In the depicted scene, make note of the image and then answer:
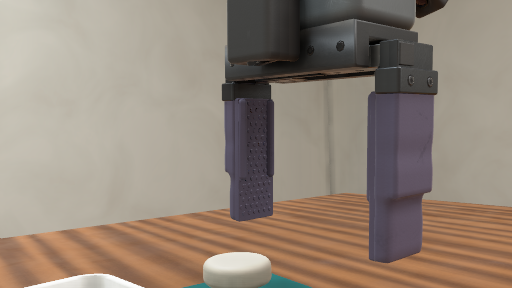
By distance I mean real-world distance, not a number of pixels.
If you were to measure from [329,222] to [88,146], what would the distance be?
199.8 cm

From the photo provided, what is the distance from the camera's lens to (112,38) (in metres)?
2.40

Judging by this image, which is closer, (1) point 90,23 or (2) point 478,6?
(1) point 90,23

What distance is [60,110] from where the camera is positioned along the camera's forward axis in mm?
2229

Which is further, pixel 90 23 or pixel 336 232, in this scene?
pixel 90 23

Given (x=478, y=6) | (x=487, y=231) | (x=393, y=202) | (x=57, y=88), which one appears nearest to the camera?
(x=393, y=202)

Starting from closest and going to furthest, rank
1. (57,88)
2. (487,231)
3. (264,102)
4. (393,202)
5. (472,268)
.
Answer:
1. (393,202)
2. (264,102)
3. (472,268)
4. (487,231)
5. (57,88)

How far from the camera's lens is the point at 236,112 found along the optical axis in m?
0.27

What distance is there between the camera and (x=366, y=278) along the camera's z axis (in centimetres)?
32.1

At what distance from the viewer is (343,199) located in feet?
2.50

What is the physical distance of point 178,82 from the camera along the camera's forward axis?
264.0cm

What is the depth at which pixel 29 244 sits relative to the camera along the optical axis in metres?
0.47

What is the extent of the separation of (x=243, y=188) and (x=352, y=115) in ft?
10.07

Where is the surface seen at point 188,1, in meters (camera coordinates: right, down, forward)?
(-0.398, -0.841, 2.691)

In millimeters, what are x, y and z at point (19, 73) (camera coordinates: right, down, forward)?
(-1098, -327, 2117)

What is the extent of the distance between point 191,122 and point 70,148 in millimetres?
707

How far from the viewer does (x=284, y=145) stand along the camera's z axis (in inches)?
124.09

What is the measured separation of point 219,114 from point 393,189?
2648 mm

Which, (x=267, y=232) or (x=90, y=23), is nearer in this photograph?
(x=267, y=232)

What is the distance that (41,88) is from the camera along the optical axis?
7.139 feet

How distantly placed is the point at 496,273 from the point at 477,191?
2502 millimetres

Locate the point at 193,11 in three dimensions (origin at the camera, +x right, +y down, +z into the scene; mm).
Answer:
(-372, -788, 2711)

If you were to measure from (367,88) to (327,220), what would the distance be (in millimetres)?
2719
